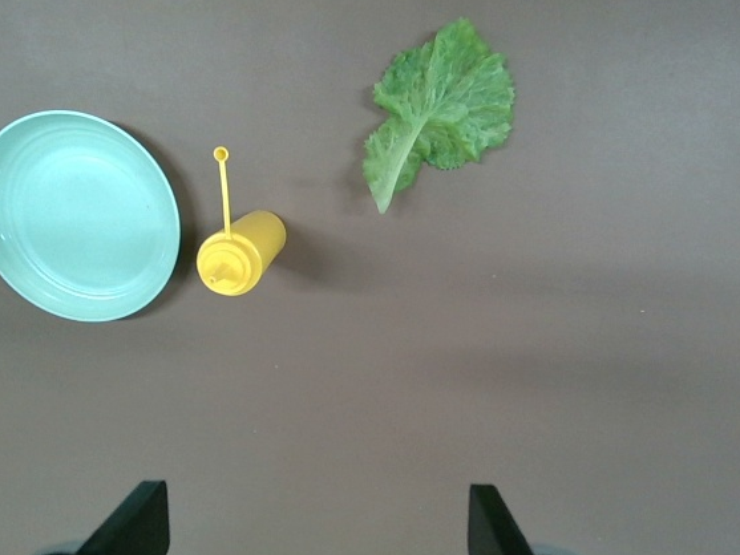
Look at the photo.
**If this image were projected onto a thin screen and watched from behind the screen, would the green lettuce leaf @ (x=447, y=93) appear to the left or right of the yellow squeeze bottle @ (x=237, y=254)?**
left

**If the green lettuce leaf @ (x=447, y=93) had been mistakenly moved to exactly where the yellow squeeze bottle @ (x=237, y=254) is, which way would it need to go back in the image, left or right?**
right

